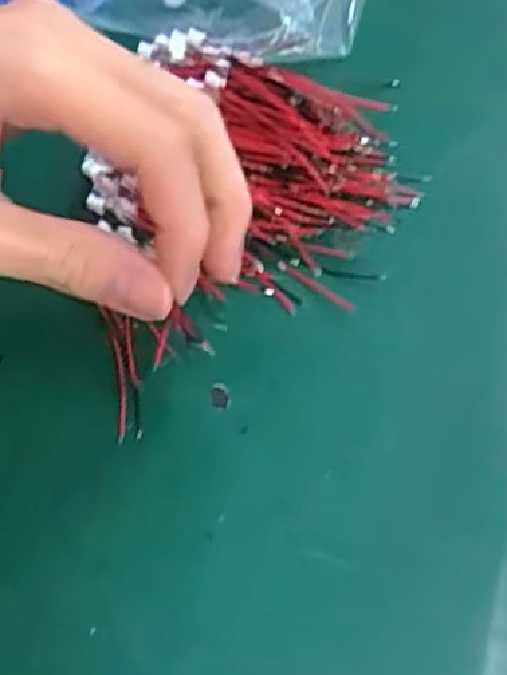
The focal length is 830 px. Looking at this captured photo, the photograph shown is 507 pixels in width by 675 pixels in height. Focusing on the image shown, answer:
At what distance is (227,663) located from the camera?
25.1 centimetres

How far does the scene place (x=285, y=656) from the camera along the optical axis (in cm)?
25.0

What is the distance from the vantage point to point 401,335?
301mm

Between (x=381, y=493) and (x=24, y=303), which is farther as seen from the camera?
(x=24, y=303)

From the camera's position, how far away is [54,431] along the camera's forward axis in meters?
0.294

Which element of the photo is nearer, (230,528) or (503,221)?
(230,528)

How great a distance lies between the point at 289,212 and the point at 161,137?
11.1 centimetres

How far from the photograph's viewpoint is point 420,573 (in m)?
0.259

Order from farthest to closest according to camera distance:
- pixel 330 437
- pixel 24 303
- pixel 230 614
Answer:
pixel 24 303, pixel 330 437, pixel 230 614

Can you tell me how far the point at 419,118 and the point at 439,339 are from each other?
101mm

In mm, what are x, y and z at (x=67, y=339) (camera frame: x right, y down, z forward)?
(-67, 1, 306)

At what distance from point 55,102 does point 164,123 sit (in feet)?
0.087

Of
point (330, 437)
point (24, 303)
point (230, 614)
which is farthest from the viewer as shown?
point (24, 303)

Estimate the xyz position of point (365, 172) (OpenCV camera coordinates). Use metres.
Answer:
(0.044, -0.063, 0.318)

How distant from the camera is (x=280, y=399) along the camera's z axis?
29.2 cm

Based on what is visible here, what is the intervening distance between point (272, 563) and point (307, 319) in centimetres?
9.1

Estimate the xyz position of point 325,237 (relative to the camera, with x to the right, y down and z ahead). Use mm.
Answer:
(28, -38, 315)

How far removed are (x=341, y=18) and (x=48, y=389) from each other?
20.7 centimetres

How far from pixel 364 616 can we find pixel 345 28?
25.1cm

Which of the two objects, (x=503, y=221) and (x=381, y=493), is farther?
(x=503, y=221)

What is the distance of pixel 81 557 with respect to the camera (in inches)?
10.69

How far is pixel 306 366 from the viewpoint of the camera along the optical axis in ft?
0.972

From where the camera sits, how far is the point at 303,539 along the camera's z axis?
26.7cm
